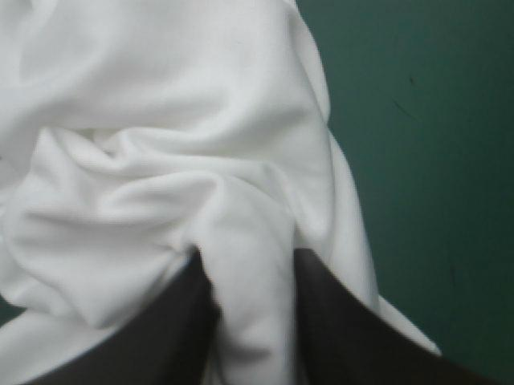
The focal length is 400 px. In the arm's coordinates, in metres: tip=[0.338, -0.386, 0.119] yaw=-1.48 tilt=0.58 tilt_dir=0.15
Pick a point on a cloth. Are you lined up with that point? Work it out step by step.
Cloth: at (165, 130)
Where the gripper would land: (258, 276)
Gap right in the image ≈ -0.027 m
Gap up in the image ≈ 0.044 m
Image right, in the arm's axes = (cos(yaw), sin(yaw)) = (cos(-1.48), sin(-1.48)) = (0.091, -0.996)
Image up, in the arm's axes = (-sin(yaw), cos(yaw)) = (0.996, 0.091)
Move = gap right * image right + gap up * image up = -0.027 * (0.091, -0.996) + 0.044 * (0.996, 0.091) = (0.041, 0.031) m
Goal = tip + move = (0.338, -0.386) + (0.041, 0.031) = (0.379, -0.355) m
Distance to move = sqrt(0.041^2 + 0.031^2) = 0.051 m
Lined up (within 0.02 m)? 0.051 >= 0.02, so no
